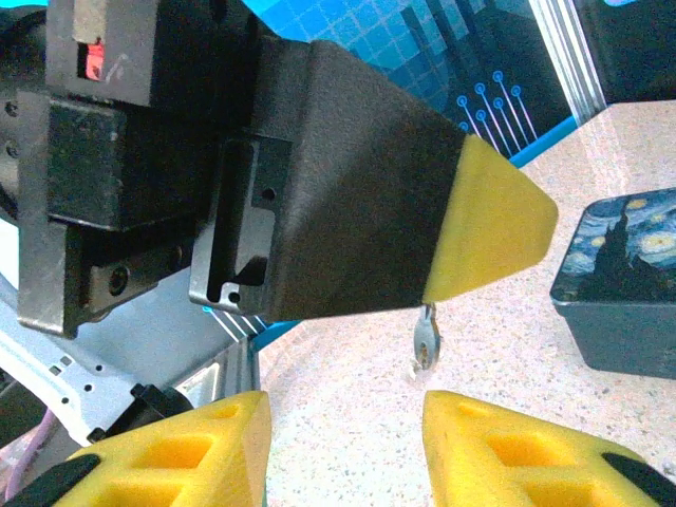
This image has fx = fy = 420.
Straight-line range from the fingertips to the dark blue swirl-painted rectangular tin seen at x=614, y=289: ten inches.
